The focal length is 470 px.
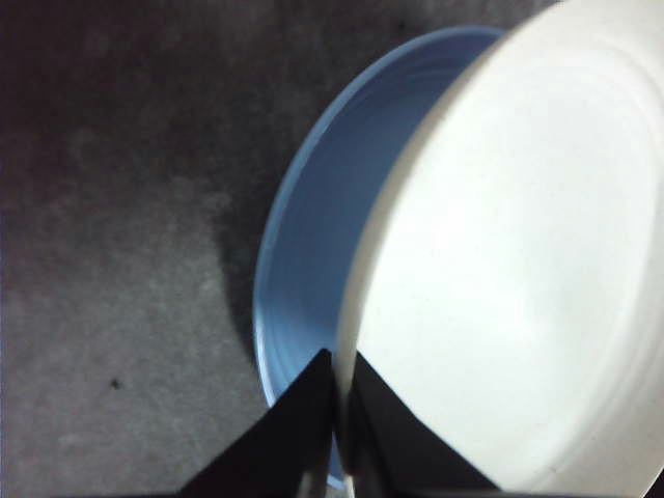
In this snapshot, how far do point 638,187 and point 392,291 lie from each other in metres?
0.134

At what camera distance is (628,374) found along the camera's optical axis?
22.5cm

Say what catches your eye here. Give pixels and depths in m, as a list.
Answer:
- blue plate [312, 250]: 0.177 m

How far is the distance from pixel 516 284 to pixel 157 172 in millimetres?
125

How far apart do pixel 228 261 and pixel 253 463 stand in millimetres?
104

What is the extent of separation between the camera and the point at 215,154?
0.160 meters

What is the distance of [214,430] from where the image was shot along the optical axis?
18.2cm

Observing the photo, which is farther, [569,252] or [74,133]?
[569,252]

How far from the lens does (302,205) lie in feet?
0.557

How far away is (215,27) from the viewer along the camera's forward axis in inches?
5.96

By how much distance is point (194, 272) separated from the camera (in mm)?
164

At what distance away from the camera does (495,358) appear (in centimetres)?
16.6

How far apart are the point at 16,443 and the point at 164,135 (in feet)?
0.346

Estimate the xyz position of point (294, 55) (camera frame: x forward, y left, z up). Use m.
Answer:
(0.167, 0.016, 0.069)

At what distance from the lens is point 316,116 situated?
17.7 centimetres

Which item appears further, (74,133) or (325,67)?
(325,67)

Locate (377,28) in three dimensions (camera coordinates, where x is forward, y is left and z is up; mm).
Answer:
(183, -14, 85)

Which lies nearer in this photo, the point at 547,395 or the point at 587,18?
the point at 587,18
